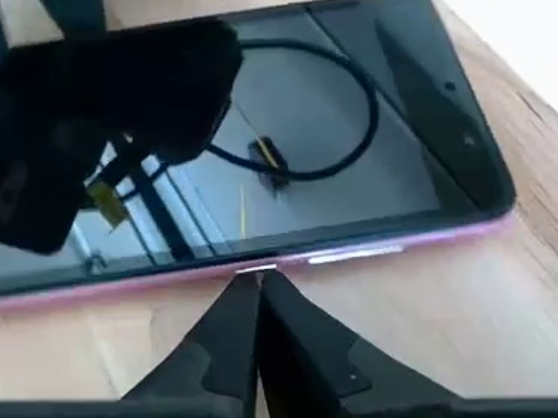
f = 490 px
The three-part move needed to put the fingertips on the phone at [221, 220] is 0.9 centimeters to the left, 1.8 centimeters up and 0.4 centimeters forward.
